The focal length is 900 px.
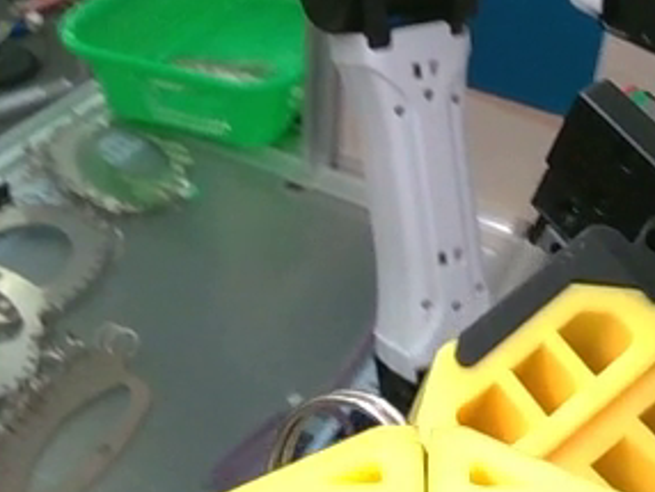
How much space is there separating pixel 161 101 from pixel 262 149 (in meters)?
0.112

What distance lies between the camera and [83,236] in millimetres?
815

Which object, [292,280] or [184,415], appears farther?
[292,280]

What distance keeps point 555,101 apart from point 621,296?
0.629 metres

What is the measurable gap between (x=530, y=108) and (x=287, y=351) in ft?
0.962

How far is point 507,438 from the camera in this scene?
156 millimetres

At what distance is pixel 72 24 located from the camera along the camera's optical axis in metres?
0.924

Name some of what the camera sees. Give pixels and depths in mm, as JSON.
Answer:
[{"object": "green bin", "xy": [184, 35], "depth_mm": 1096}]

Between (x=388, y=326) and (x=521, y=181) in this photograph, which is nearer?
(x=388, y=326)

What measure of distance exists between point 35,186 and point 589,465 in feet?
2.615

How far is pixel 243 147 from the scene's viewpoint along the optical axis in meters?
0.926

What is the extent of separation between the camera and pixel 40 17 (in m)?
2.826

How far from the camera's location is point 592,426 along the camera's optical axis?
0.492 feet

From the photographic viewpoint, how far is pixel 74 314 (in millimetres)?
751

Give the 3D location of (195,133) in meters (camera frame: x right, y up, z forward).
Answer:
(-0.134, 0.116, 0.936)

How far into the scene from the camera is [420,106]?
467 millimetres

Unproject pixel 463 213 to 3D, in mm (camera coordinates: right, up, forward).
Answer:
(76, 18, 496)

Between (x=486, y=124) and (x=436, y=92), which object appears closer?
(x=436, y=92)
